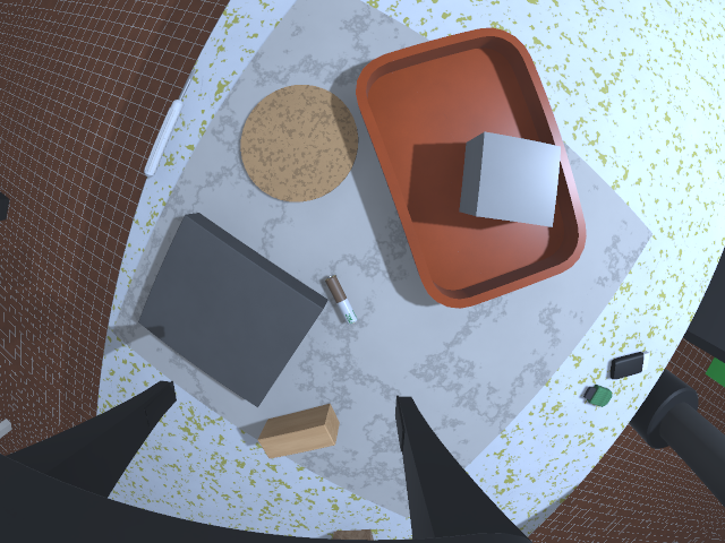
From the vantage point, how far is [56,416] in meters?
1.388

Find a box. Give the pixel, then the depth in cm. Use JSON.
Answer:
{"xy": [229, 308], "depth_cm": 30.8}

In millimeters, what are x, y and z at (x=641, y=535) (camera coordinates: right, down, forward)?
(1646, 1559, 1375)

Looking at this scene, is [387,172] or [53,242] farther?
[53,242]

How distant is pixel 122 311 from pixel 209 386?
0.126 m

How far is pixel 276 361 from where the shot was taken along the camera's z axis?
316 mm

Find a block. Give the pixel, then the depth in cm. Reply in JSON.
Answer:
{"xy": [299, 431], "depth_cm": 31.9}

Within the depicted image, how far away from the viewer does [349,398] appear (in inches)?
13.82

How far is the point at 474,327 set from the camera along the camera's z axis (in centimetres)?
32.9

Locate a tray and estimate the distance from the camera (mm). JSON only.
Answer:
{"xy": [431, 153], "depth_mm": 297}

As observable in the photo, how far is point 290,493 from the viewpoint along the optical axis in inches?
15.23

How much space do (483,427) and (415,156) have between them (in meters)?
0.274

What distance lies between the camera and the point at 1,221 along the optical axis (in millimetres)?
1182

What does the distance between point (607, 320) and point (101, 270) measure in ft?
4.986

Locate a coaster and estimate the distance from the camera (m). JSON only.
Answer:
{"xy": [299, 143], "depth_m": 0.300}

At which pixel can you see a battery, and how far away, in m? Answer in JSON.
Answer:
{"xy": [341, 299], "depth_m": 0.319}

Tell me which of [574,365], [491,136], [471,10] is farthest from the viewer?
[574,365]

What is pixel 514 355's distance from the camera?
13.10 inches

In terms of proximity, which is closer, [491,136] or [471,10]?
[491,136]

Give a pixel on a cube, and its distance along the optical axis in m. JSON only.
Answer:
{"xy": [510, 179], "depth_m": 0.241}

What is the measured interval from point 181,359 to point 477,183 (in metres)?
0.327

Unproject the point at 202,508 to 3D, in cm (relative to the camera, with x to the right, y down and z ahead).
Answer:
(-21.8, 32.3, 40.7)

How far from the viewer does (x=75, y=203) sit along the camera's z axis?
3.748 feet
